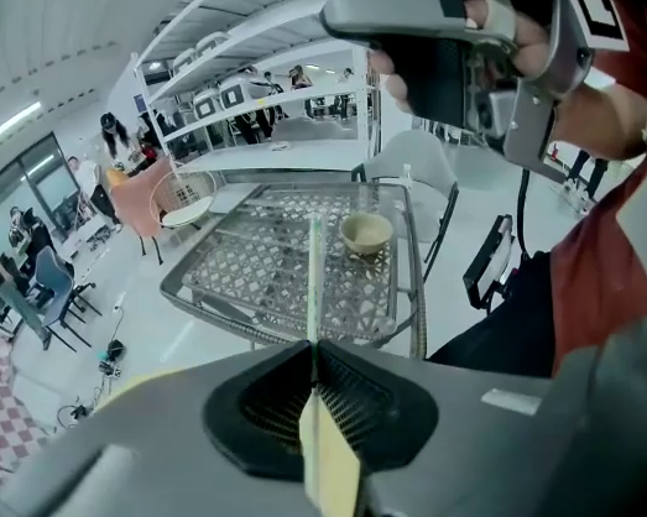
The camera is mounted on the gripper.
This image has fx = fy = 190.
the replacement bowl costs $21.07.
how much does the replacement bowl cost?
$21.07
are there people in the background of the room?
yes, there are several people in the background.
I want to know how far the spot at pixel (178, 247) is from the small tan bowl located at (365, 233). In metres, please.
The distance of the spot at pixel (178, 247) from the small tan bowl located at (365, 233) is about 1.986 m.
For this image, determine the depth of the spot at pixel (389, 265). In metres, please.
From the lens, the spot at pixel (389, 265) is about 0.408 m away.
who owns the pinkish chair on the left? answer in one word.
unknown
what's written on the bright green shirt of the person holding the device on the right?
the shirt on the right is actually red, not bright green.
